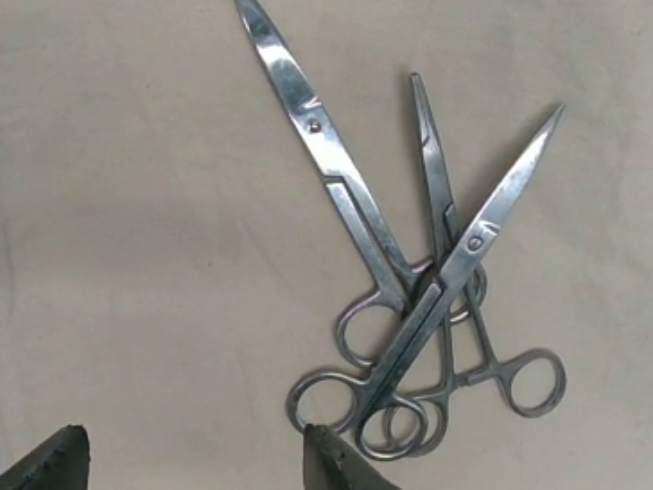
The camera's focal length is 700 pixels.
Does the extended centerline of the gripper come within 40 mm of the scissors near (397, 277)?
no
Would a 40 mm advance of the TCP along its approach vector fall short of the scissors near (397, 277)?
yes
